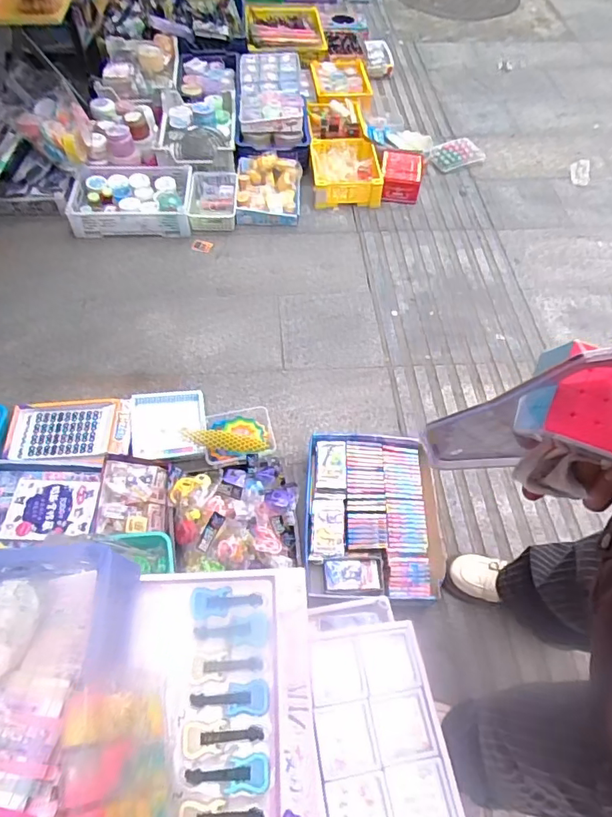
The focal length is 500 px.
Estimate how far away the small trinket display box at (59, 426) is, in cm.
127.8
